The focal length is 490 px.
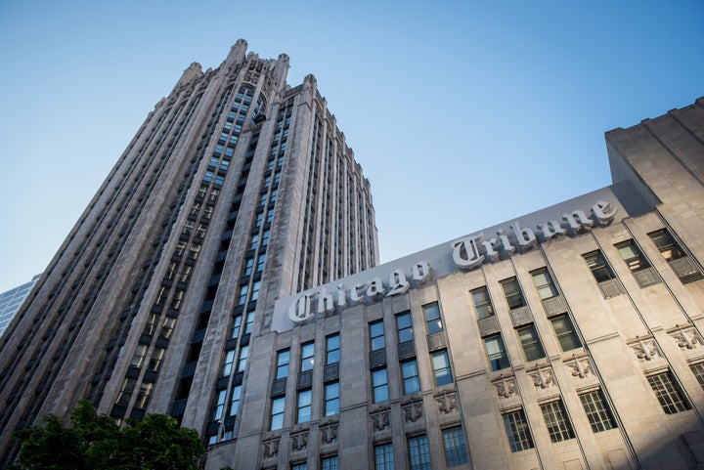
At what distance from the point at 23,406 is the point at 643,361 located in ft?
182

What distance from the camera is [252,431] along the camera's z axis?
32375 mm

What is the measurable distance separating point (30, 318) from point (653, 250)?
6877cm

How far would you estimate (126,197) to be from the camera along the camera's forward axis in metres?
78.8

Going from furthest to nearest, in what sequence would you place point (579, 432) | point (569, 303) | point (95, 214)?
point (95, 214) > point (569, 303) > point (579, 432)

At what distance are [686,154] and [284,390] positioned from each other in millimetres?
32225

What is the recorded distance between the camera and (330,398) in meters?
32.2

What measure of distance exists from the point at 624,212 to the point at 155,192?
6247 centimetres

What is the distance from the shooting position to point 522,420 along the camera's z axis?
2602cm

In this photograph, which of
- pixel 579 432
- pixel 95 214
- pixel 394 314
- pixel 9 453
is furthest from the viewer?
pixel 95 214

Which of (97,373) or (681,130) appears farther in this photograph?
(97,373)

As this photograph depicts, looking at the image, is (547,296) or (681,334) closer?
(681,334)

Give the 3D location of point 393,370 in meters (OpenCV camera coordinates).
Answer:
(2.65, 8.66, 31.16)

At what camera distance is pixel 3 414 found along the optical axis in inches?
2037

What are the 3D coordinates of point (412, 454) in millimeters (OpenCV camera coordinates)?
(3376, 12351, 27453)

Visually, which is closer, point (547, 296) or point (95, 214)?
point (547, 296)

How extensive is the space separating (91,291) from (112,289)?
605cm

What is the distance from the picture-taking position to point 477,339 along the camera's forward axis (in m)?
30.1

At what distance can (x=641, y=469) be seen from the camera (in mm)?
21859

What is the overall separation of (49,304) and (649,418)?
6809 cm

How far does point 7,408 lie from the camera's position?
52.2m

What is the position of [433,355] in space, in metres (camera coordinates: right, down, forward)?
(5.22, 7.69, 31.25)

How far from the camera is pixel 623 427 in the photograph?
76.6 feet
